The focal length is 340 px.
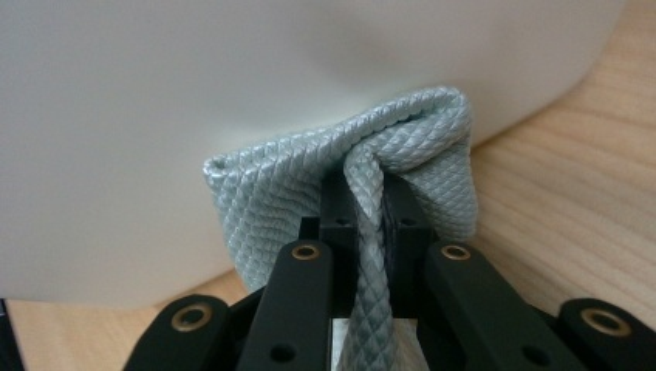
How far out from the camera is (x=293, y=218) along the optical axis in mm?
99

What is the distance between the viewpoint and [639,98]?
129 mm

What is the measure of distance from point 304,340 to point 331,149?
54mm

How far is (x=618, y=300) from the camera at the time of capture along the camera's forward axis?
0.105 meters

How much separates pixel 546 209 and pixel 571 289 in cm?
2.9

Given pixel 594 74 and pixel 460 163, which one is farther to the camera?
pixel 594 74

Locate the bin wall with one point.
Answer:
(232, 85)

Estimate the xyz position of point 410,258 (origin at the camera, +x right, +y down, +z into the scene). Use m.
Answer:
(0.019, 0.017, 0.077)

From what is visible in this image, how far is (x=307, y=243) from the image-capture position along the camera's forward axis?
0.248 feet

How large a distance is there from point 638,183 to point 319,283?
12.4cm

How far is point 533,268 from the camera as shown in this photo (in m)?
0.116

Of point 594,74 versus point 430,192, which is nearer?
point 430,192

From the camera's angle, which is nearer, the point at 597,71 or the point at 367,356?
the point at 367,356

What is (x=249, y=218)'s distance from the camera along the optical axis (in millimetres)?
92

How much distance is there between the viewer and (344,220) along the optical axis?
0.080 m

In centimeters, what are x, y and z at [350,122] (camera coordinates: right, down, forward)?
(0.6, -1.7, 9.3)

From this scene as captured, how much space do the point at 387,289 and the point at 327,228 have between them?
0.82 inches

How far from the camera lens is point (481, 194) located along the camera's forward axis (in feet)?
0.439

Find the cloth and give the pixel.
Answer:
(294, 192)
